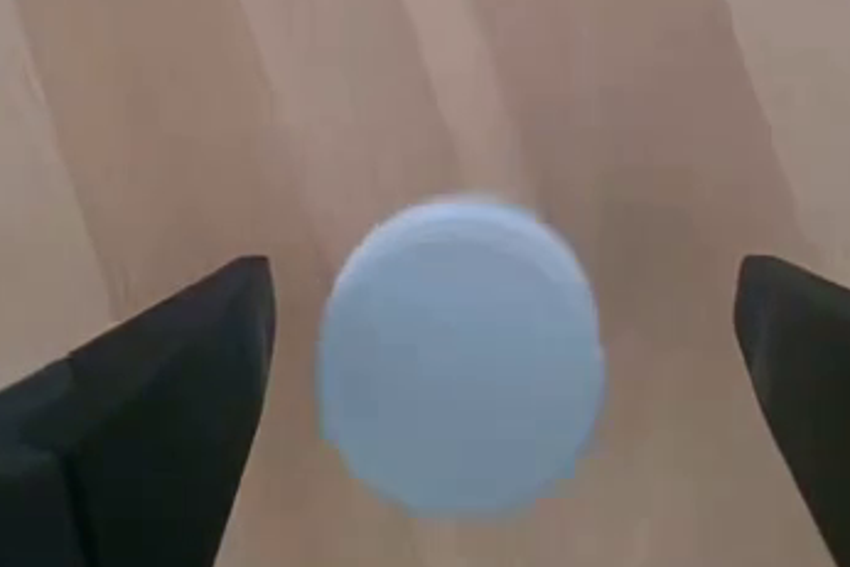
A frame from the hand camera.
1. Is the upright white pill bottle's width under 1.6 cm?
no
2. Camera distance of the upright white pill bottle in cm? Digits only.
9.4
